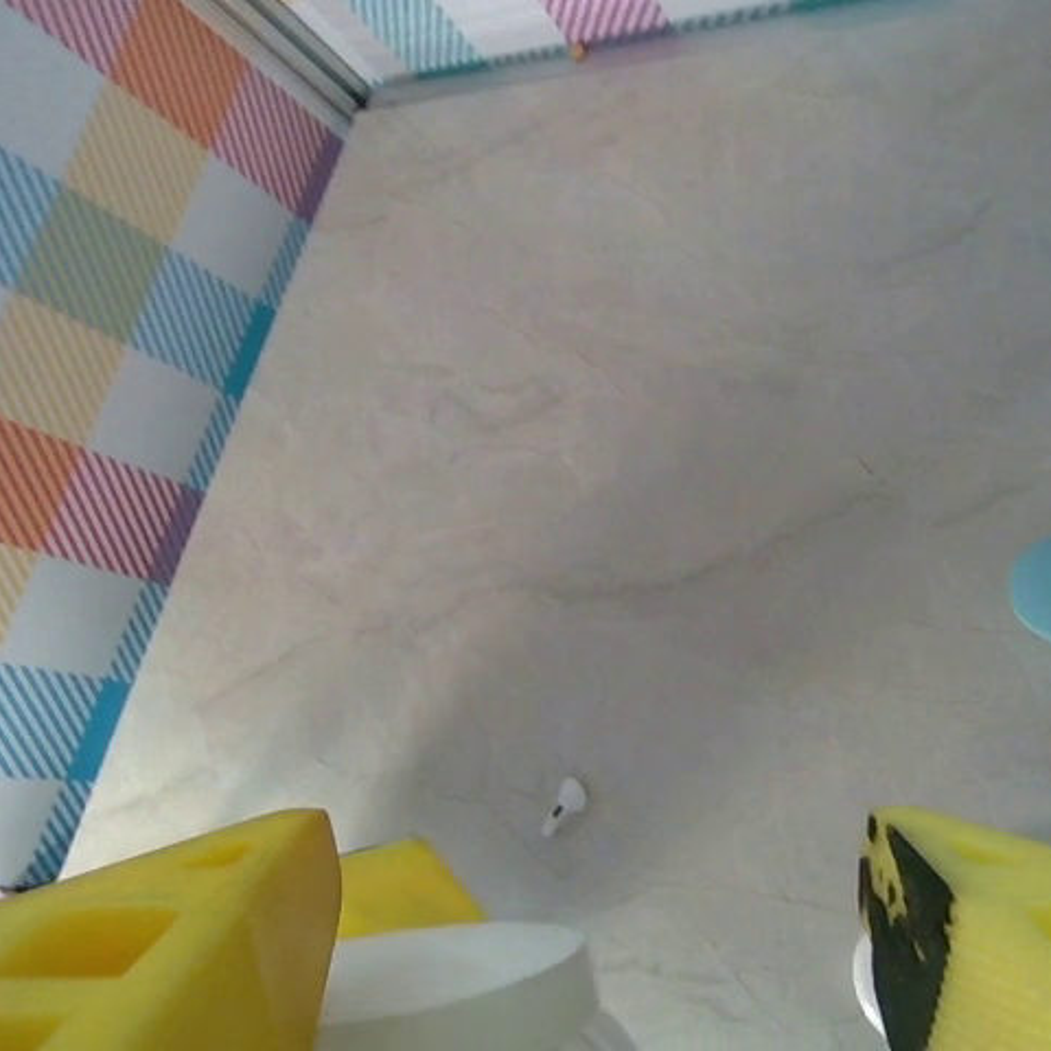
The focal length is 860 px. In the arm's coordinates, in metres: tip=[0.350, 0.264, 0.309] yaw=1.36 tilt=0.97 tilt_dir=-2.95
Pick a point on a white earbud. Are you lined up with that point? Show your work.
White earbud: at (572, 800)
Spot straight below the gripper: (986, 877)
Offset right in the picture ≈ -0.181 m
Offset up in the picture ≈ 0.039 m
Picture right, in the arm's axes = (cos(yaw), sin(yaw)) = (cos(1.36), sin(1.36)) = (0.209, 0.978)
Picture up, in the arm's axes = (-sin(yaw), cos(yaw)) = (-0.978, 0.209)
Move = offset right × picture right + offset up × picture up = -0.181 × (0.209, 0.978) + 0.039 × (-0.978, 0.209) = (-0.076, -0.169) m
Target = tip + move = (0.350, 0.264) + (-0.076, -0.169) = (0.274, 0.095) m
Distance to move = √((-0.076)² + (-0.169)²) = 0.185 m
Lined up (within 0.02 m)? 0.185 ≥ 0.02, so no
